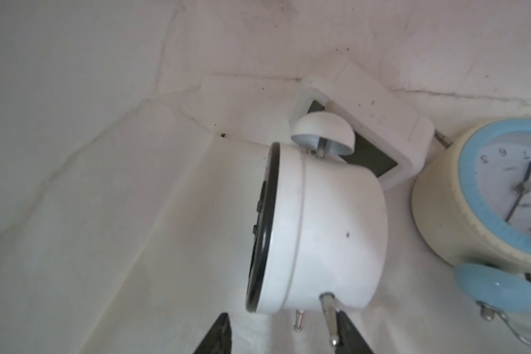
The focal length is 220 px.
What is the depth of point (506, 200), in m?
0.123
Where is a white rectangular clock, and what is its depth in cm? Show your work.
Location: (370, 111)
Edges: (302, 79), (421, 169)
Apparent size = √((421 - 302)² + (169 - 79)²) = 149 px
Physical size ≈ 7.8 cm
Distance from the camera = focal length · physical size / apparent size = 220 · 7.8 / 149 = 11.5 cm
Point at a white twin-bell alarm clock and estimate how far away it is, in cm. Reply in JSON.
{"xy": [329, 232], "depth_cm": 8.8}
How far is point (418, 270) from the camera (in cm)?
15.2
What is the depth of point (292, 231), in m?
0.085
